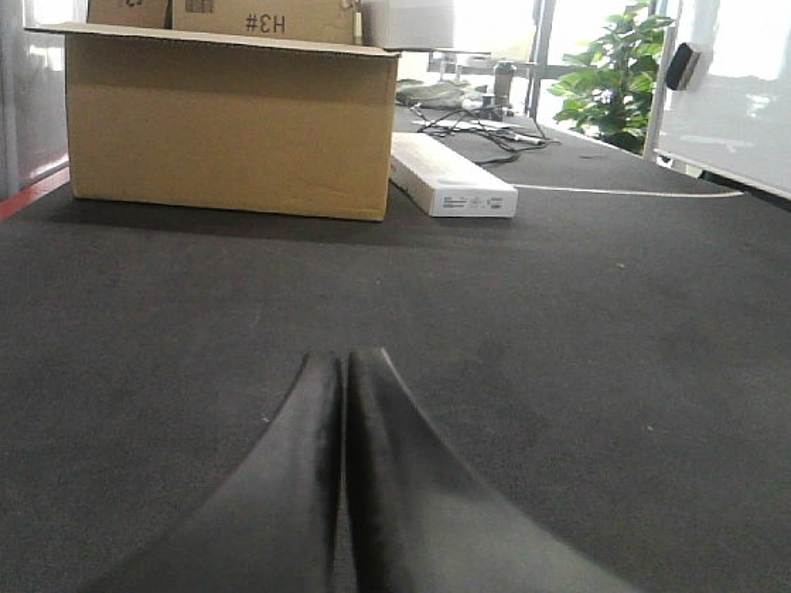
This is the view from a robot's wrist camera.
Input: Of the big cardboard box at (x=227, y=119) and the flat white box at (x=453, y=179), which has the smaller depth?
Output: The closer one is the big cardboard box.
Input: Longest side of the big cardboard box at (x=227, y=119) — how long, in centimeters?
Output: It's 44.3 centimeters long.
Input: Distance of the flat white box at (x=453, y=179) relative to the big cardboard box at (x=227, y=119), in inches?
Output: Just about 14.9 inches.
